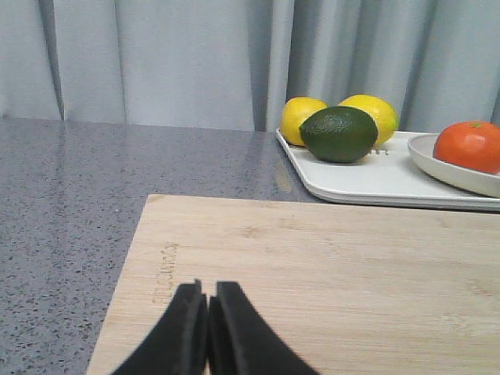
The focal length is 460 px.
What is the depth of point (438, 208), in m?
0.436
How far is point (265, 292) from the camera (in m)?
0.263
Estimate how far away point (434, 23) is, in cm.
67.3
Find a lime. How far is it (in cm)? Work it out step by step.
Location: (337, 134)
Opposite edges: (331, 107), (349, 162)
Size in pixels = √((349 - 331)² + (162 - 107)²) = 58 px
Actual size ≈ 6.6 cm
Depth = focal length × actual size / size in pixels = 460 × 6.6 / 58 = 52.3 cm
